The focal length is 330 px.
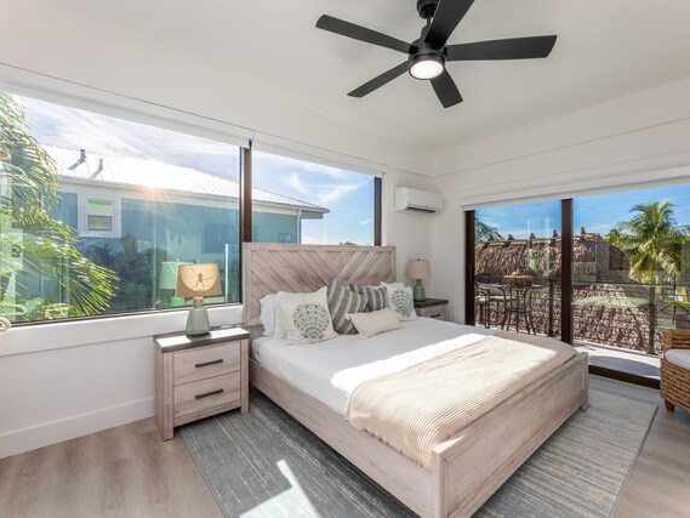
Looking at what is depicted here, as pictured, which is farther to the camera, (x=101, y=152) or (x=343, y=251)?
(x=343, y=251)

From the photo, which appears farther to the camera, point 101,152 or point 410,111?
point 410,111

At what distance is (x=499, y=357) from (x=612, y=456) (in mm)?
858

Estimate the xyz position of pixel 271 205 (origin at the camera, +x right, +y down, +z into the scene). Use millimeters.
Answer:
(-758, -551, 3469)

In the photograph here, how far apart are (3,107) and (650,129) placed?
512 centimetres

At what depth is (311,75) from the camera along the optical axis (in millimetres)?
2854

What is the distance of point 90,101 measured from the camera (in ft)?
8.10

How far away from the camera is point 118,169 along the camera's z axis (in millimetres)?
2677

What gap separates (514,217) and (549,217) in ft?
1.33

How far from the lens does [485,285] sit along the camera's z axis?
4384 mm

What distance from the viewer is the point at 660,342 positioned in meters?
3.13

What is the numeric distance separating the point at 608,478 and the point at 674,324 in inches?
82.5

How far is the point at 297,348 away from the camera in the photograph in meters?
2.54

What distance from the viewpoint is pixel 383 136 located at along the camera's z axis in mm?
4237

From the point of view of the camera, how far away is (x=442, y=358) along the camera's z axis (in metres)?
2.23

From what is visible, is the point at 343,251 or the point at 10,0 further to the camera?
the point at 343,251

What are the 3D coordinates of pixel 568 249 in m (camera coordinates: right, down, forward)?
(2.50, -0.11, 3.62)

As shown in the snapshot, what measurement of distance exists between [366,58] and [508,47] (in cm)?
109

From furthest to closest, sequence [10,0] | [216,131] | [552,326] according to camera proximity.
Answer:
[552,326], [216,131], [10,0]

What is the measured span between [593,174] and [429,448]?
11.0 feet

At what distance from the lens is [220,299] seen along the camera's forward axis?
123 inches

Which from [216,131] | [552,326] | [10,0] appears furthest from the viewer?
[552,326]

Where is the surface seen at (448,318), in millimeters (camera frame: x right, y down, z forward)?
(1472, 845, 4659)
